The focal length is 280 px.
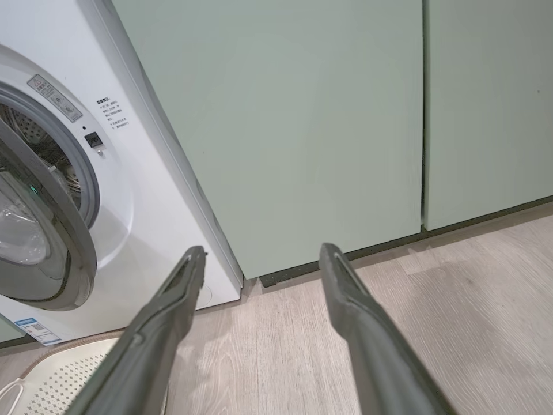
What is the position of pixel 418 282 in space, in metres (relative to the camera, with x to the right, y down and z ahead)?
(0.315, 0.166, 0.639)

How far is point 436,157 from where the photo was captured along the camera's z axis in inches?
21.35

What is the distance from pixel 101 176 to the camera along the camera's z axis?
49.2 centimetres

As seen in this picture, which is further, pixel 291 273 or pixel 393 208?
pixel 291 273

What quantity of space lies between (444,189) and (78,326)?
93.6 cm

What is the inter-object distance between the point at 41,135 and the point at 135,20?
271 millimetres

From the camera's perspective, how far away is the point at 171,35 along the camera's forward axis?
37.7cm

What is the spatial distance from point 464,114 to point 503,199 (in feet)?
0.804

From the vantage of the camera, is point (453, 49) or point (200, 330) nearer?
point (453, 49)

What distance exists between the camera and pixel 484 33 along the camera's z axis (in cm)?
43.4

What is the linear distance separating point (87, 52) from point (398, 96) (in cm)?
47.5

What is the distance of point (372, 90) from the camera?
0.459 metres

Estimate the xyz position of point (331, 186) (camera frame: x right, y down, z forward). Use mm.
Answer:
(106, -40, 547)

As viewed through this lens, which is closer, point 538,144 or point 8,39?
point 8,39

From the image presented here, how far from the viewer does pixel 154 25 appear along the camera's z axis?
1.208ft

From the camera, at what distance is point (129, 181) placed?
1.586ft

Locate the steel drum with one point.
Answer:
(30, 139)

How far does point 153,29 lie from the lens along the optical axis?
37.1 cm
